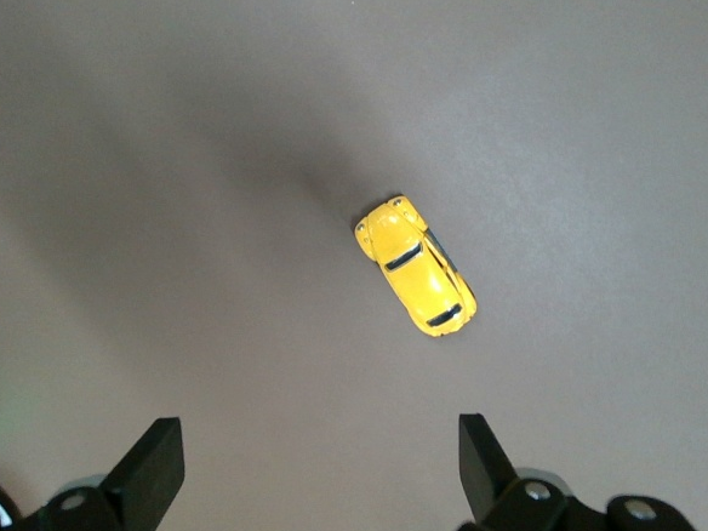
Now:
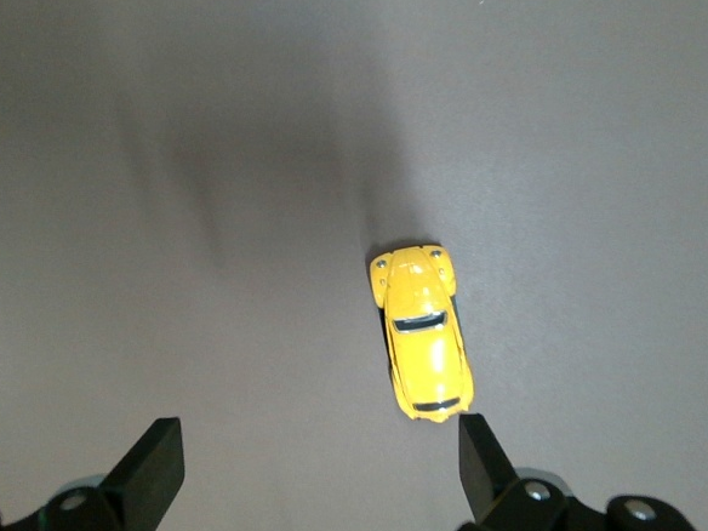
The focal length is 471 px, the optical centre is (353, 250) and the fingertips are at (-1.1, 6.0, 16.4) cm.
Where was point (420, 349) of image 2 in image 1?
[413, 278]
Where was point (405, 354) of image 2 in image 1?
[403, 285]
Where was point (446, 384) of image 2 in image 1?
[449, 298]
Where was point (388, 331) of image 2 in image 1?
[385, 274]
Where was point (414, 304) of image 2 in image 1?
[395, 247]
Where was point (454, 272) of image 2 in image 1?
[416, 210]
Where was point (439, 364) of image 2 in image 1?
[435, 283]
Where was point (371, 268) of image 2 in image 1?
[355, 233]
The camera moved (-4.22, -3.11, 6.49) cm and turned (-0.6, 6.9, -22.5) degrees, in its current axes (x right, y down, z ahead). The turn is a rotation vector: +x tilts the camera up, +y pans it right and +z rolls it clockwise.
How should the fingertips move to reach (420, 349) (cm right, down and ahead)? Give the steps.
Same point in image 1: (413, 278)
Lens distortion: small
With the camera's turn undone = (413, 278) rotated by (0.6, -6.9, 22.5) degrees = (343, 283)
Shift in x = 343 − 420 = -77 px
Pixels from centre = 343 − 353 = -10 px
Depth = (focal length × move right − pixels from centre × move ahead) / shift = (471 × (-4.22) − (-10) × 6.49) / (-77) = (-1987.62 − (-64.9)) / (-77) = -1922.72 / (-77) = 25.0 cm
Right of the camera = (x − centre x) × depth / focal length = (420 − 353) × 25.0 / 471 = 3.6 cm
Down from the camera = (y − centre y) × depth / focal length = (349 − 250) × 25.0 / 471 = 5.3 cm
Offset = (right, down, depth) − fingertips = (3.6, 5.3, 25.0) − (-1.1, 6.0, 16.4) = (4.7, -0.7, 8.6) cm
Between the fingers? no
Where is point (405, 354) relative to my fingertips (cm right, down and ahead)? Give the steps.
Same point in image 1: (403, 285)
Lens distortion: small
With the camera's turn undone = (403, 285) rotated by (0.6, -6.9, 22.5) degrees = (331, 285)
Shift in x = 331 − 405 = -74 px
Pixels from centre = 331 − 353 = -22 px
Depth = (focal length × move right − pixels from centre × move ahead) / shift = (471 × (-4.22) − (-22) × 6.49) / (-74) = (-1987.62 − (-142.78)) / (-74) = -1844.84 / (-74) = 24.9 cm
Right of the camera = (x − centre x) × depth / focal length = (405 − 353) × 24.9 / 471 = 2.7 cm
Down from the camera = (y − centre y) × depth / focal length = (354 − 250) × 24.9 / 471 = 5.5 cm
Offset = (right, down, depth) − fingertips = (2.7, 5.5, 24.9) − (-1.1, 6.0, 16.4) = (3.8, -0.5, 8.5) cm
Between the fingers? no
